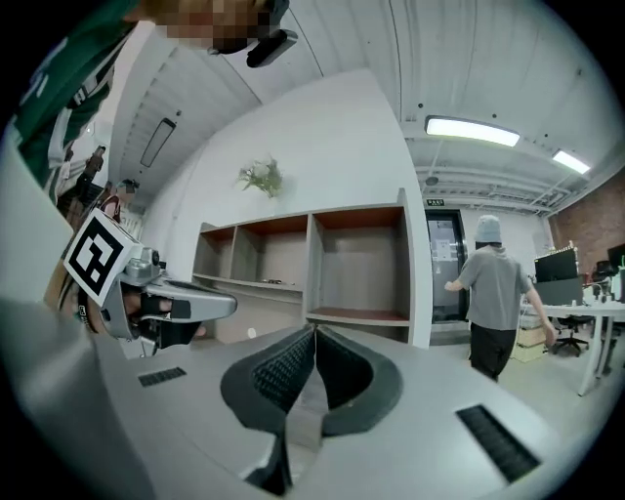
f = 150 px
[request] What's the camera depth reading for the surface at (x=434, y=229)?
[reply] approximately 2.515 meters
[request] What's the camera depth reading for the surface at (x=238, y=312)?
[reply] approximately 0.612 meters
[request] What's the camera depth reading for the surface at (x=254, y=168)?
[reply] approximately 0.533 meters
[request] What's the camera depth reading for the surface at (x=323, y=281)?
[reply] approximately 0.486 meters
